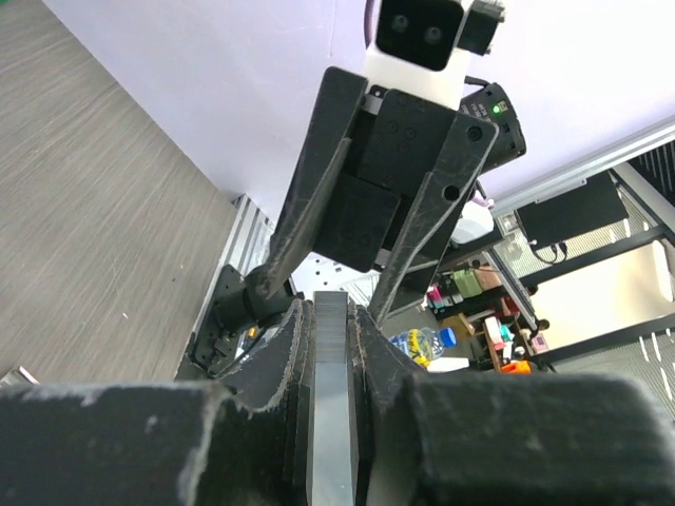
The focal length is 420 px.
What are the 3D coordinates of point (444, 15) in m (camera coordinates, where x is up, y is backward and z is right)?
(0.116, -0.198, 0.051)

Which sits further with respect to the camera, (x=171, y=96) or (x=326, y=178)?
(x=171, y=96)

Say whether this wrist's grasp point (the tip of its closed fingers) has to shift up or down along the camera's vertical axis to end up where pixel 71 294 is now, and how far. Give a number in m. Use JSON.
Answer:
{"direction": "down", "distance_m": 0.026}

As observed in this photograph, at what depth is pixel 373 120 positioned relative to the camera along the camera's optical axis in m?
0.22

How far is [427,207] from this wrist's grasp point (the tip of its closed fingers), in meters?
0.07

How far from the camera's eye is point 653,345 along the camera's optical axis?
3.35 metres

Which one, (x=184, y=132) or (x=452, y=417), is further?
(x=184, y=132)

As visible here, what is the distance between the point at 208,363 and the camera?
586mm

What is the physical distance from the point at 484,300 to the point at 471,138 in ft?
14.74

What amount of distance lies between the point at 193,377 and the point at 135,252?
18.8 centimetres

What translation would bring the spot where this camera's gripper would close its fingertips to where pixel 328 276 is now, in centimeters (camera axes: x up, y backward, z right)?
(-1.2, -43.4, -1.1)

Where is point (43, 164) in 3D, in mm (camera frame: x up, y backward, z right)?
(109, -494, -355)

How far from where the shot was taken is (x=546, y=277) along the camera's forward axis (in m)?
3.93

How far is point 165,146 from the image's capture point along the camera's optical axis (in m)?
0.71

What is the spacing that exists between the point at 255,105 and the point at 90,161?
0.30 m

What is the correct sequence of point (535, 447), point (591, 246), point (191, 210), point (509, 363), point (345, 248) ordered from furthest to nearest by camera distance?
point (591, 246), point (509, 363), point (191, 210), point (345, 248), point (535, 447)

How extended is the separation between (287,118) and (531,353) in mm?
3490

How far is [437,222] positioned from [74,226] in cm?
47.8

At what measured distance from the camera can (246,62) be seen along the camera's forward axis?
69.3 cm

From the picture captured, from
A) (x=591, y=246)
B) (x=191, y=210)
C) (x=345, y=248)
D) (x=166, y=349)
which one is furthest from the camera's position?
(x=591, y=246)

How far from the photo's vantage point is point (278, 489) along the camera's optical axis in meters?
0.07

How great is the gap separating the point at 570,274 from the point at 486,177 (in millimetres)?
3606

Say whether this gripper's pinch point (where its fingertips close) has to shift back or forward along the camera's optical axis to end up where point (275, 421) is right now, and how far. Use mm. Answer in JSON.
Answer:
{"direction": "back", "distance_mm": 102}

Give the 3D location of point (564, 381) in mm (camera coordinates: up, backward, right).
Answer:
(-10, -34, 19)

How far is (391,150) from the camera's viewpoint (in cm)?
21.9

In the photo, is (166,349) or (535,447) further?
(166,349)

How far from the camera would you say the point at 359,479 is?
0.231 ft
